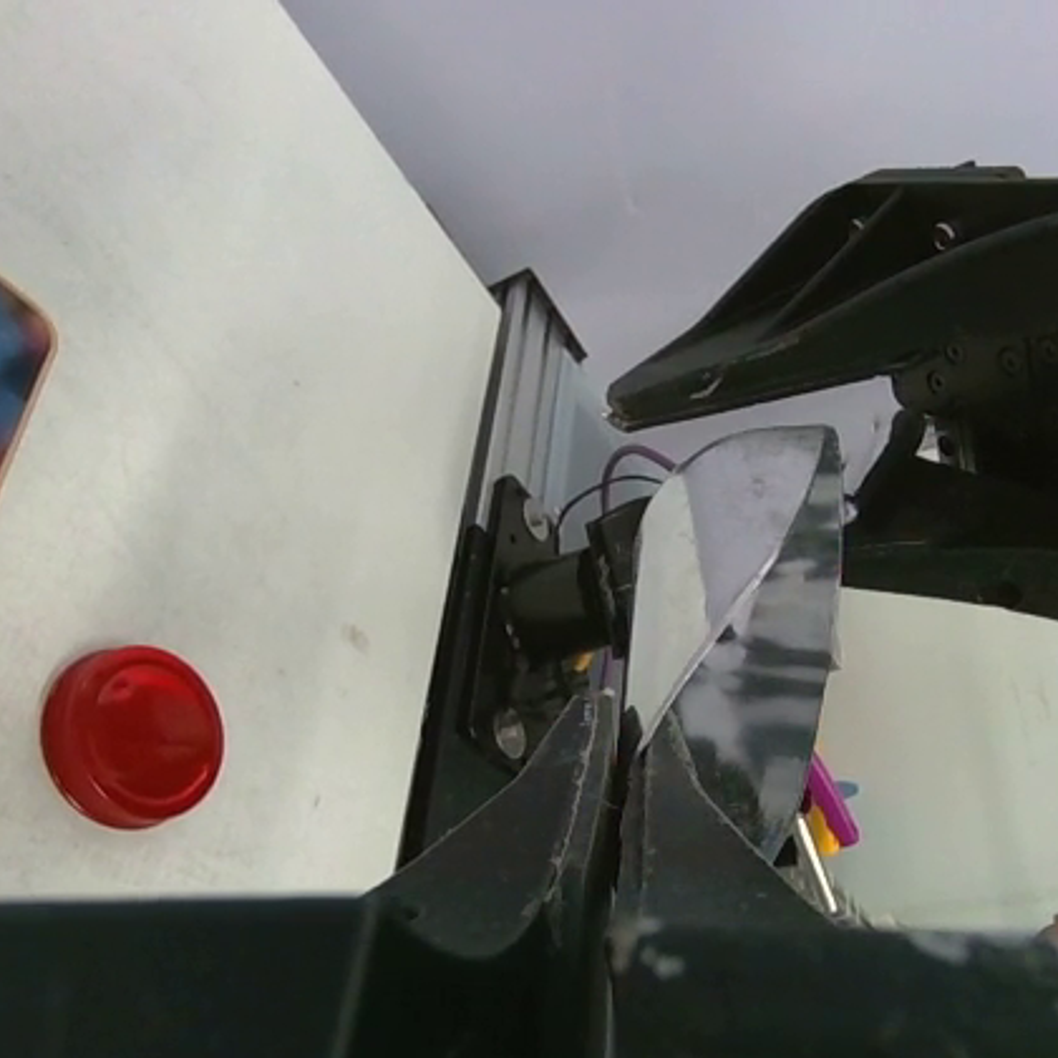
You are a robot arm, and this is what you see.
Question: Could you tell me the width of the red lid at x=134, y=741? I need it in millimetres. Just the number.
Answer: 62

Question: Depth estimate for the red lid at x=134, y=741, please. I need it in millimetres. Just the number.
Answer: 336

